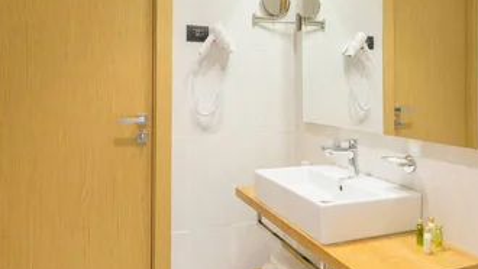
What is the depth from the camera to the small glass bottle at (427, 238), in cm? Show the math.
Edges: (428, 225), (428, 253)
True size parallel to the image plane ≈ 8.7 cm
Size in the image = 253 - 225 = 28 px
Focal length ≈ 400 px
Distance from the camera = focal length · true size / size in the image = 400 · 8.7 / 28 = 124.3 cm
